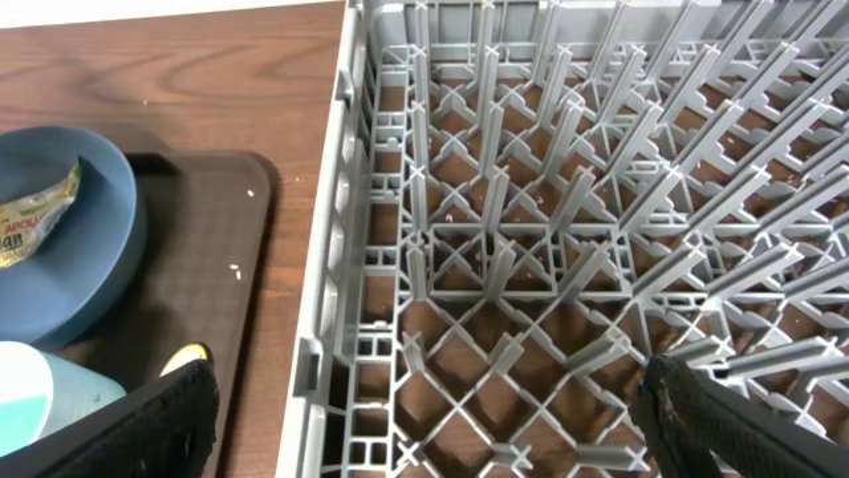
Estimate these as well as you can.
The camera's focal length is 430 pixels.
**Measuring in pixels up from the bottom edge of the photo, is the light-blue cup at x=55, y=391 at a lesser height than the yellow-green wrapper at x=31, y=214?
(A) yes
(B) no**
A

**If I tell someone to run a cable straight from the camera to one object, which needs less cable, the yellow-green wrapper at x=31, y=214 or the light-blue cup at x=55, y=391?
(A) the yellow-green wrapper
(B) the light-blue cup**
B

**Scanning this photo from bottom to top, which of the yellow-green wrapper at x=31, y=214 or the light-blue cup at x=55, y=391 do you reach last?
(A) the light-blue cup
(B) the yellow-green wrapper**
B

